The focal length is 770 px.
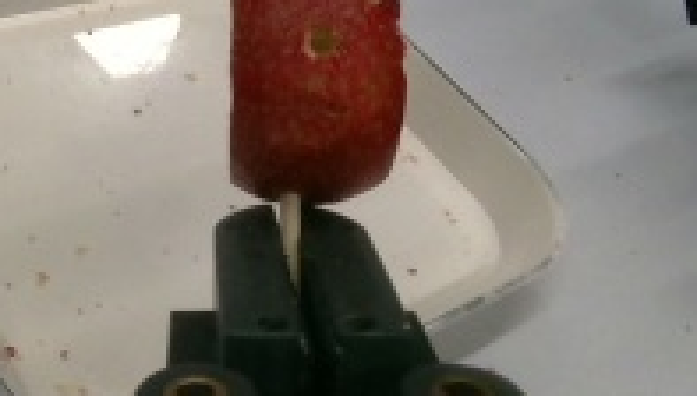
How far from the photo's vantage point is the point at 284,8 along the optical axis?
0.305ft

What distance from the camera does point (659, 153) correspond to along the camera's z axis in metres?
0.277

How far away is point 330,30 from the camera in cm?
9.3

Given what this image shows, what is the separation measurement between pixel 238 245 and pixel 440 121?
5.73 inches

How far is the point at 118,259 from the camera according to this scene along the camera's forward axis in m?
0.169

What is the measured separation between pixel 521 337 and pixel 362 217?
0.049m

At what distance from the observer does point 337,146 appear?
0.095m

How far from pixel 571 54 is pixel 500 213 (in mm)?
108

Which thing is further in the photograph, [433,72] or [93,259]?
[433,72]

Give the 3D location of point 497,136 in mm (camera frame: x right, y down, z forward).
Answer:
(39, -17, 222)

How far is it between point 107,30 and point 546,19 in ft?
0.571

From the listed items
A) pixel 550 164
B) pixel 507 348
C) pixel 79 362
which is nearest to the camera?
pixel 79 362

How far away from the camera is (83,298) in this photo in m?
0.159

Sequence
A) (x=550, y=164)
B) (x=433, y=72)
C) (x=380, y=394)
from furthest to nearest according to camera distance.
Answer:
(x=550, y=164) > (x=433, y=72) > (x=380, y=394)

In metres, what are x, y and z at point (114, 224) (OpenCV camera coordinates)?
(-0.055, 0.006, 0.175)

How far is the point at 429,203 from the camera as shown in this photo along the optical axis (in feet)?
0.714

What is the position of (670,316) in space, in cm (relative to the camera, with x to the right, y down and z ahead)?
(8.5, 3.2, 22.5)

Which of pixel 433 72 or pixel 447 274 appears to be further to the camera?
pixel 433 72

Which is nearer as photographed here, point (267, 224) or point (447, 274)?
point (267, 224)

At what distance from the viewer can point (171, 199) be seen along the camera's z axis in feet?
0.610

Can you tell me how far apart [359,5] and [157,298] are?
0.095 meters

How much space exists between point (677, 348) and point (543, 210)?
5.1 centimetres

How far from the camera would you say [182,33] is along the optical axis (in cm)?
23.1
